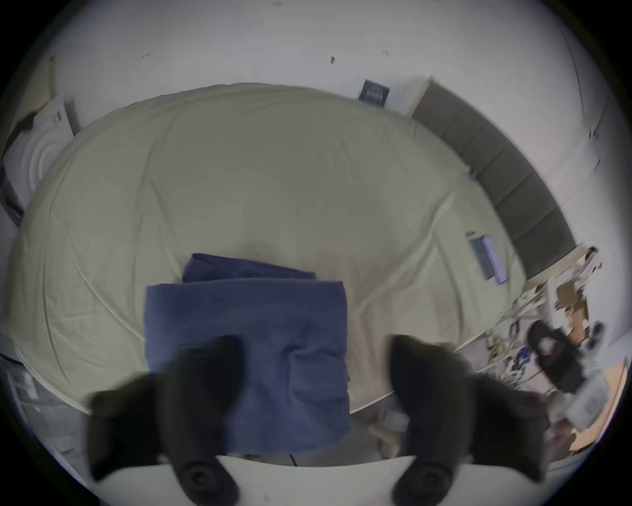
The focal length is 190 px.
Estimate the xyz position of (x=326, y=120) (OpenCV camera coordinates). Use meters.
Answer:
(0.033, -0.468, 0.548)

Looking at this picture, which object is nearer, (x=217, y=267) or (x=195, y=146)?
(x=217, y=267)

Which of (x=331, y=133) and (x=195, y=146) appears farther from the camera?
(x=331, y=133)

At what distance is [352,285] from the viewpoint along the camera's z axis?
284 millimetres

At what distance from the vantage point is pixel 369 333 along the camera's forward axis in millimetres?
255

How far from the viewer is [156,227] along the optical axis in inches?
9.06

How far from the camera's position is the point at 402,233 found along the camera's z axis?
0.37 m

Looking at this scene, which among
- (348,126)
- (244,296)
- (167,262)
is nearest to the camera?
(244,296)

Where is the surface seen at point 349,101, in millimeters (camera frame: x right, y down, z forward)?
(185, -856, 817)

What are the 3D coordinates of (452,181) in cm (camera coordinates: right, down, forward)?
(54.9, -29.2, 59.0)

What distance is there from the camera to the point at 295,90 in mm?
725

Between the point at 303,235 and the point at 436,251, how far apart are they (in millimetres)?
318

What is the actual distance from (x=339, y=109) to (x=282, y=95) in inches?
10.38

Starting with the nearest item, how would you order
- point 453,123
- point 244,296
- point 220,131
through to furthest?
point 244,296 < point 220,131 < point 453,123

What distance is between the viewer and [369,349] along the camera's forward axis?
0.24 meters

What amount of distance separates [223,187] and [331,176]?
22.7 cm

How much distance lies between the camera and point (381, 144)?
55.7 cm

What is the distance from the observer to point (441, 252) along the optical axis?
1.280 feet

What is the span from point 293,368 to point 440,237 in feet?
1.50

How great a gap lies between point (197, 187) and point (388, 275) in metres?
0.38

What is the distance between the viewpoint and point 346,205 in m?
0.36

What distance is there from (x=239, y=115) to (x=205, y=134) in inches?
6.03

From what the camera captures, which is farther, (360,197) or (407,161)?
(407,161)
